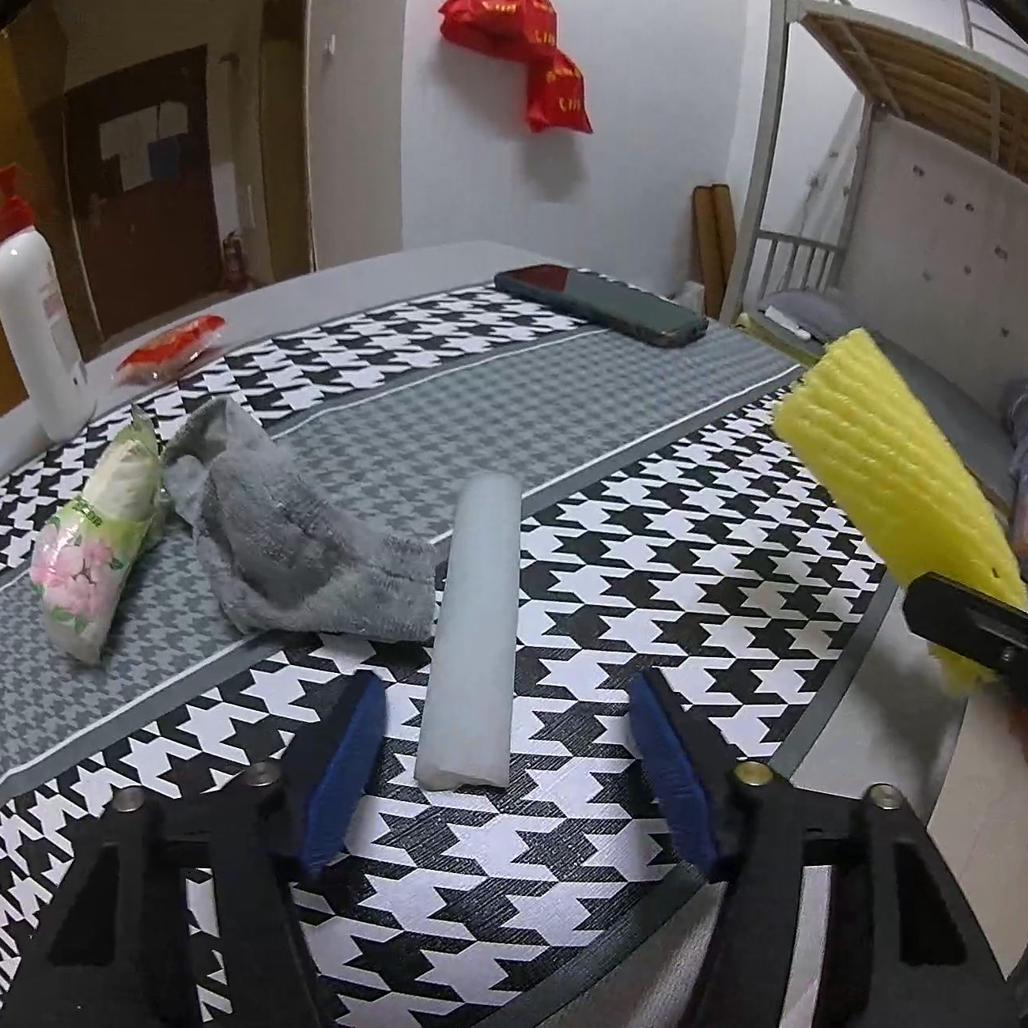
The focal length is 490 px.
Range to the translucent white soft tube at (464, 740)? Looks like 11.1cm.
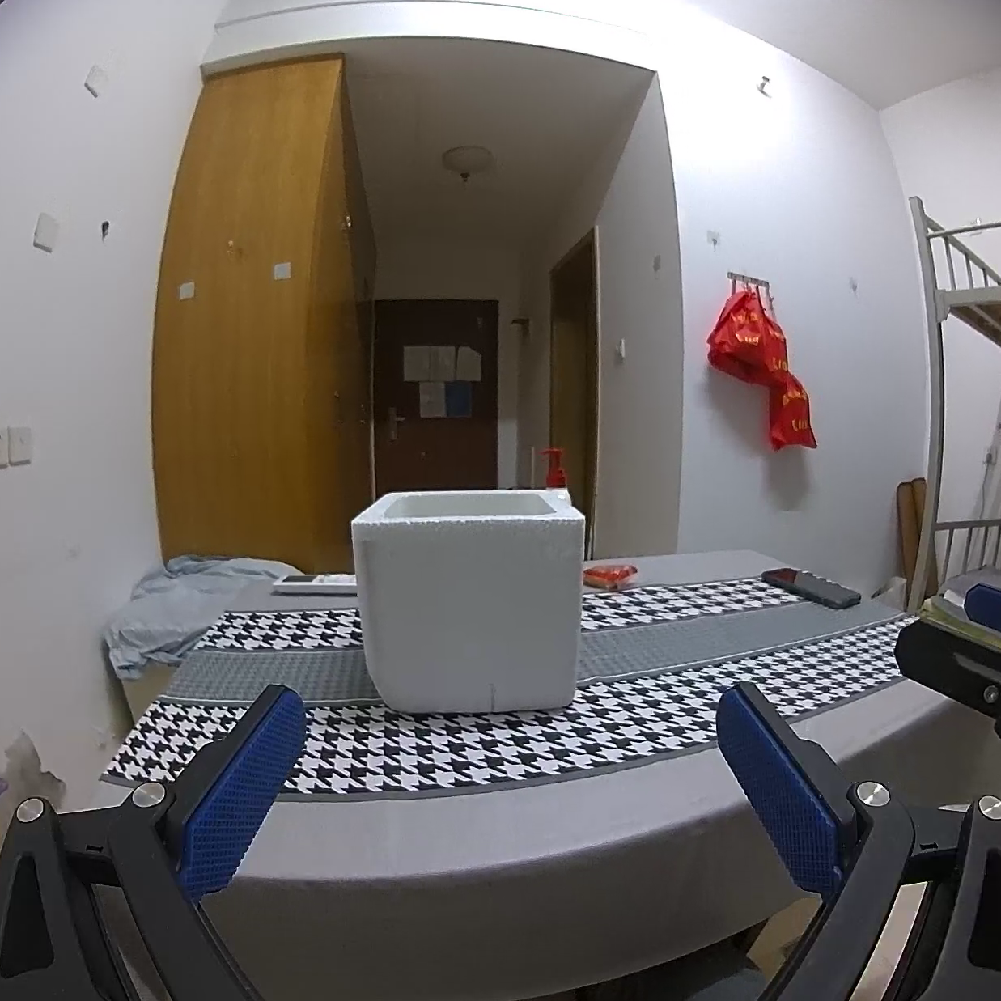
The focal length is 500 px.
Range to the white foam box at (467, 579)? Looks like 36.8cm.
